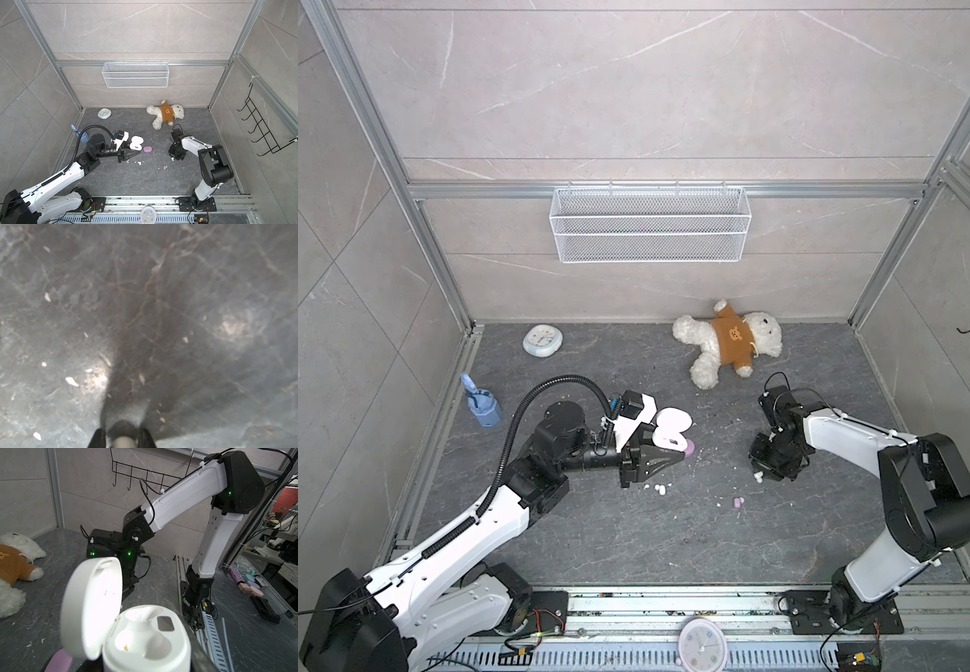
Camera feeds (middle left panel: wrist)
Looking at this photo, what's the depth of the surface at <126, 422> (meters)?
0.093 m or so.
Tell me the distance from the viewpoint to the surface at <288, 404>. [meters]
Close to 0.084 m.
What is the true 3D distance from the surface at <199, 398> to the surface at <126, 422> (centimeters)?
It comes to 3.8 cm.
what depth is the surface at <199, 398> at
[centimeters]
It's 8.4 cm away.
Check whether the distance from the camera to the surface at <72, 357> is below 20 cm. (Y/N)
Y
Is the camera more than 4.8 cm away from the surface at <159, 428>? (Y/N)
Y
